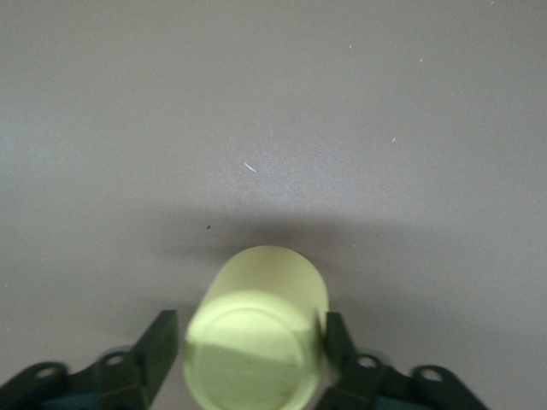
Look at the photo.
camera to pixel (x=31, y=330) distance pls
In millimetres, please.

221

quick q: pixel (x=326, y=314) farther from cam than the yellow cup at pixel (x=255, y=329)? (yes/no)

Yes

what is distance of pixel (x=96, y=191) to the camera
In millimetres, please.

219

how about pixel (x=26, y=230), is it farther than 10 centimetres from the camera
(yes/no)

Yes

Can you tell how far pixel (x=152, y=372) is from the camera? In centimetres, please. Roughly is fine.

12

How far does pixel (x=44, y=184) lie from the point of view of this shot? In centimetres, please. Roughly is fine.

22

